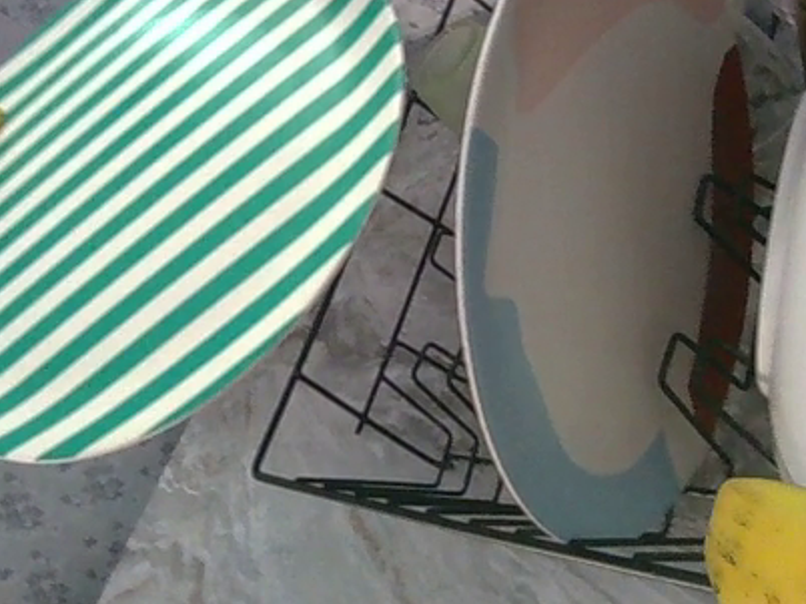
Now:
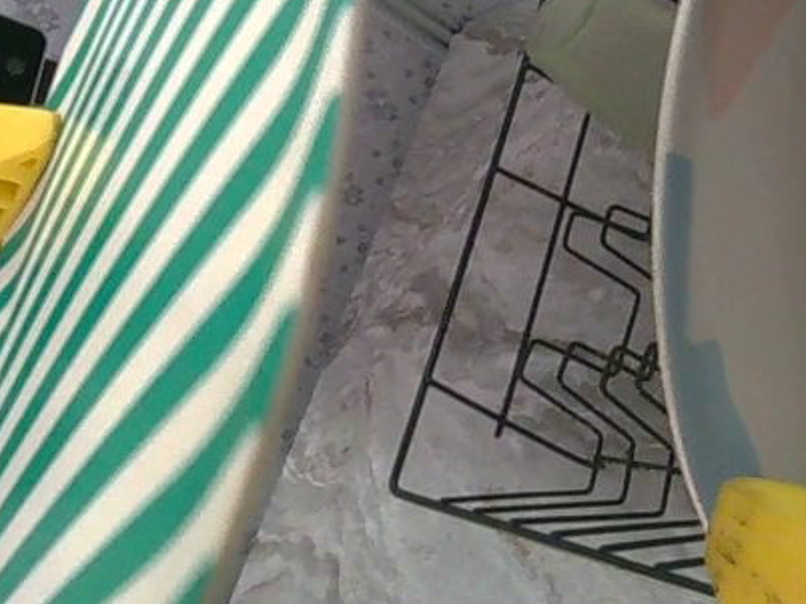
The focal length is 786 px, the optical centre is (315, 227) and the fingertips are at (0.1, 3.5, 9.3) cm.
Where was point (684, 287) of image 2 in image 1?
[485, 249]
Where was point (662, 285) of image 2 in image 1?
[463, 243]
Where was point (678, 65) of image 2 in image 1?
[487, 59]
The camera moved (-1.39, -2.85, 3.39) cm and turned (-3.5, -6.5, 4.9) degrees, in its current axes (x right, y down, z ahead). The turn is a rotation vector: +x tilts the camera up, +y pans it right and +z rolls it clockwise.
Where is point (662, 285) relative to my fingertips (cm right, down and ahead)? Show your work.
In image 1: (463, 243)
Lens distortion: small
Without the rotation = (463, 243) rotated by (3.5, 6.5, -4.9) degrees = (557, 178)
Disparity in y = 178 - 285 = -107 px
Pixels from centre = 178 - 227 = -49 px
Depth = (focal length · move down - pixels from centre · move ahead) / disparity = (786 · (-2.85) - (-49) · 3.39) / (-107) = (-2240.1 - (-166.11)) / (-107) = -2073.99 / (-107) = 19.4 cm
Right of the camera = (x - centre x) · depth / focal length = (662 - 315) · 19.4 / 786 = 8.6 cm
Down from the camera = (y - centre y) · depth / focal length = (285 - 227) · 19.4 / 786 = 1.4 cm
From the fingertips = (right, down, depth) - fingertips = (8.6, 1.4, 19.4) - (0.1, 3.5, 9.3) = (8.5, -2.1, 10.1) cm
Between the fingers? no
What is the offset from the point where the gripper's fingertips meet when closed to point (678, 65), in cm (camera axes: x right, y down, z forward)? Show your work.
In image 1: (487, 59)
Lens distortion: small
Without the rotation = (487, 59) rotated by (3.5, 6.5, -4.9) degrees = (569, -17)
Disparity in x = 569 - 678 = -109 px
Pixels from centre = 569 - 315 = 254 px
Depth = (focal length · move right - pixels from centre · move ahead) / disparity = (786 · (-1.39) - 254 · 3.39) / (-109) = (-1092.54 - 861.06) / (-109) = -1953.6 / (-109) = 17.9 cm
Right of the camera = (x - centre x) · depth / focal length = (678 - 315) · 17.9 / 786 = 8.3 cm
Down from the camera = (y - centre y) · depth / focal length = (65 - 227) · 17.9 / 786 = -3.7 cm
From the fingertips = (right, down, depth) - fingertips = (8.3, -3.7, 17.9) - (0.1, 3.5, 9.3) = (8.2, -7.2, 8.6) cm
Between the fingers? no
